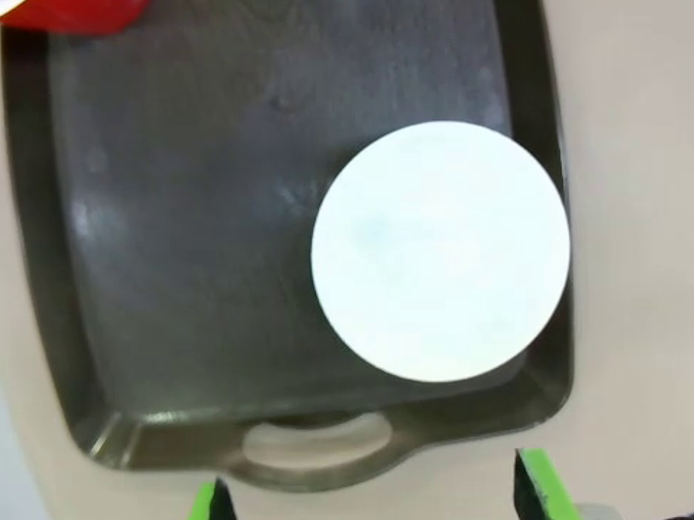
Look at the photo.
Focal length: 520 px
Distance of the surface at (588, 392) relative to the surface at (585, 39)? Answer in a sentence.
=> I'd say 20.9 cm.
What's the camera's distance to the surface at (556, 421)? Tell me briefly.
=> 29.3 cm from the camera.
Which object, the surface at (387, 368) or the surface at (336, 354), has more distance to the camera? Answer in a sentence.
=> The surface at (336, 354) is the farther one.
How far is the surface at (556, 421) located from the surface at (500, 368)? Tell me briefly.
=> Best guess: 5.7 cm.
